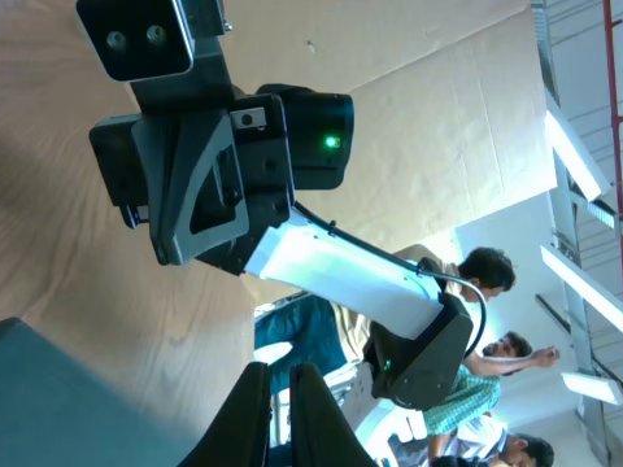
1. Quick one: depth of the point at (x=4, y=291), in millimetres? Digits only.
364
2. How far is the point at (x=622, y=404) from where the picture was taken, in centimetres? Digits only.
385.4
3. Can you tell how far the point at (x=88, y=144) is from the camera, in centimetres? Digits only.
60.2
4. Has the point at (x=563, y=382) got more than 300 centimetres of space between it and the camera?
Yes.
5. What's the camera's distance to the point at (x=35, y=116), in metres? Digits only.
0.505
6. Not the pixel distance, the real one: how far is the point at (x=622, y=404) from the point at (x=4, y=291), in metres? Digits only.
4.827
